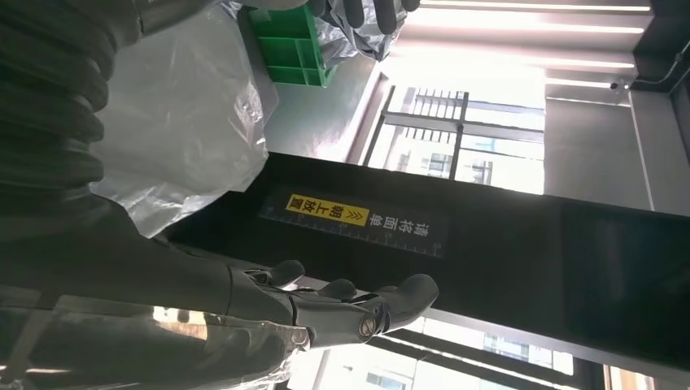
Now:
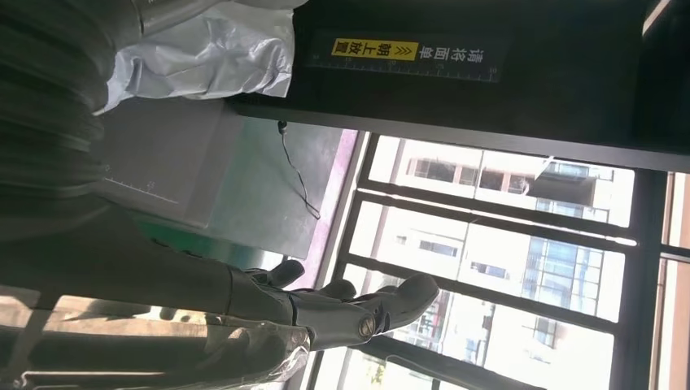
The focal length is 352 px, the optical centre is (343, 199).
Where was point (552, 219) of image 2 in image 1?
[501, 362]
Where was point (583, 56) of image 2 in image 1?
[516, 243]
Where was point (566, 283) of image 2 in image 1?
out of view
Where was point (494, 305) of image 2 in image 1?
out of view
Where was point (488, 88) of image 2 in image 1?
[433, 263]
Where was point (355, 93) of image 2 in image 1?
[305, 250]
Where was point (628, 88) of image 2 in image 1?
[558, 280]
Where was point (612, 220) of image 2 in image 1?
[557, 365]
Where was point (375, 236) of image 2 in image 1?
[319, 370]
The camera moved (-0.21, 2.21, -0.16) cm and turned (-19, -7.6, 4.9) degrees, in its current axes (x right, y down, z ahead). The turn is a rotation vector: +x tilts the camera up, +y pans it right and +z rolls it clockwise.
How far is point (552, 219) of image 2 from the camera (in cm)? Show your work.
Match in image 1: (501, 362)
Lens distortion: small
Without the rotation = (501, 362) rotated by (19, 7.6, -4.9) degrees = (553, 226)
Disparity in y = 226 − 219 = 7 px, too small to triangulate
Depth by eye ≈ 96.7 cm
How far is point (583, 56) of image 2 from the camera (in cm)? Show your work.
Match in image 1: (516, 243)
Lens distortion: small
Without the rotation = (516, 243) rotated by (19, 7.6, -4.9) degrees = (582, 105)
Disparity in y = 105 − 56 = 49 px
Pixels from centre = 105 − 199 = -94 px
Depth = (focal length × move down − pixels from centre × move ahead) ÷ disparity = (352 × 2.21 − (-94) × (-0.16)) ÷ 49 = (777.92 − 15.04) ÷ 49 = 762.88 ÷ 49 = 15.6 cm
